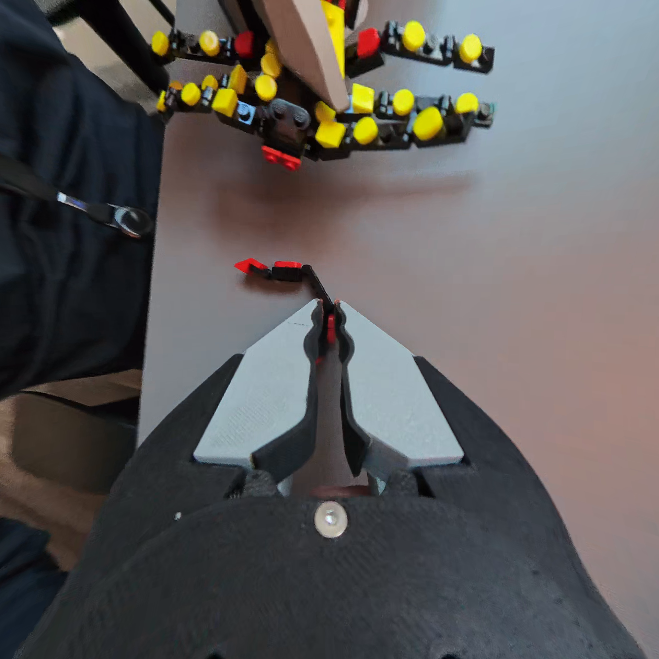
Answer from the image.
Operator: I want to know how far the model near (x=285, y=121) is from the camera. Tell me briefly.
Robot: The model near (x=285, y=121) sits about 10.7cm away.
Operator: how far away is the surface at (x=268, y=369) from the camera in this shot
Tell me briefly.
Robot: 8.9cm, roughly.
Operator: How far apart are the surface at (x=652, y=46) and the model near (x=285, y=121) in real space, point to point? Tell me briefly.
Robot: Straight line: 15.2cm.
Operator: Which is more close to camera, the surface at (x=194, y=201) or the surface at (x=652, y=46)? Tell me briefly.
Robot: The nearer one is the surface at (x=652, y=46).
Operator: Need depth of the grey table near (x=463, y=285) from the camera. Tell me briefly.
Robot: Around 13.5cm.
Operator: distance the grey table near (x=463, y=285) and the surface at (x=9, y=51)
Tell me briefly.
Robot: roughly 33.5cm
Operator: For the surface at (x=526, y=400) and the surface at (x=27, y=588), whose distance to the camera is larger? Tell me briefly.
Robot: The surface at (x=27, y=588), it's more distant.
